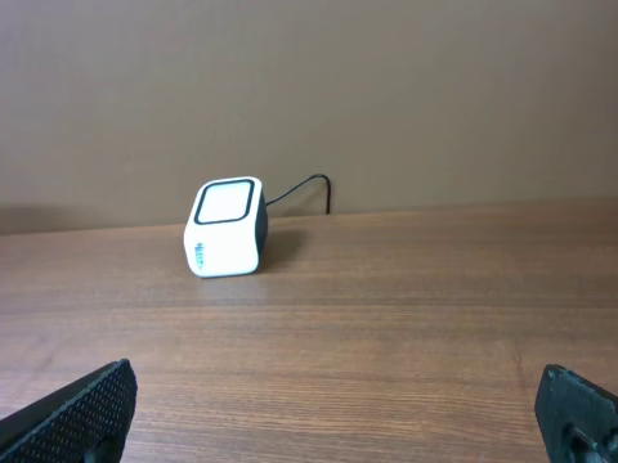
[request] What distance separates point column 541, row 32 from point column 321, row 161? (Unit: mm) Roughly is fine.
[reply] Around 319 millimetres.
[request] What distance separates point column 336, row 273 from point column 268, row 398? (Unit: mm) Roughly is fine.
[reply] Around 185 millimetres.
[request] What distance separates point column 178, row 109 from point column 341, row 71? (Unit: mm) Roughly is fine.
[reply] Around 246 millimetres.
